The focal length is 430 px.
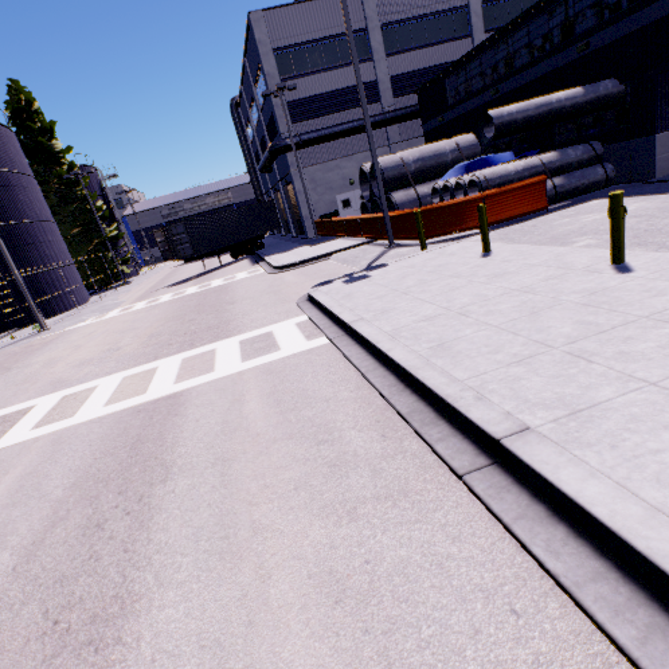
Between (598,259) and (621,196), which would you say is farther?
(598,259)

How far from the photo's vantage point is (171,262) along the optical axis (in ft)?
210

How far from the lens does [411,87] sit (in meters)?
34.0

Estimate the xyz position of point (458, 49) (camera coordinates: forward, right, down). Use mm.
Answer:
(34171, 9329, -21388)

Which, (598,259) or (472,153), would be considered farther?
(472,153)

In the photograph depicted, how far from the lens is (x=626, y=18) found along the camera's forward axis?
52.8 ft

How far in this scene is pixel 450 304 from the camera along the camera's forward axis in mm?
7945

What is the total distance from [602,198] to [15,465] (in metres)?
18.7

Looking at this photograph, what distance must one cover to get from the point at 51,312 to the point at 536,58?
101ft

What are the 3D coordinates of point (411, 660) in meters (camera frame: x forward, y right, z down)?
(2.40, 0.45, 1.91)

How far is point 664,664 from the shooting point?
6.70ft

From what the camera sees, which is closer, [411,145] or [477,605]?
[477,605]

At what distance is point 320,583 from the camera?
3063 mm

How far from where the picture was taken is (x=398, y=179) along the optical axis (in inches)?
896

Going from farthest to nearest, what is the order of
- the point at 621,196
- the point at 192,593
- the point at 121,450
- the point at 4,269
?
the point at 4,269, the point at 621,196, the point at 121,450, the point at 192,593

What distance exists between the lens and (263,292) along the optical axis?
16392 millimetres

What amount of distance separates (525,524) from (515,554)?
24cm

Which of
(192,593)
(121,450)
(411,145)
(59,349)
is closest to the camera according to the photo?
(192,593)

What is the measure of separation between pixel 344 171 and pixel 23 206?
22.1 meters

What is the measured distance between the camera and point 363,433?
4.93 meters

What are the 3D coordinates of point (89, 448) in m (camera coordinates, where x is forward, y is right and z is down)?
(6.51, -3.82, 1.78)

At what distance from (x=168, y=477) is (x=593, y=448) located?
4.46 m

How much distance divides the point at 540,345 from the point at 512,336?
53 centimetres
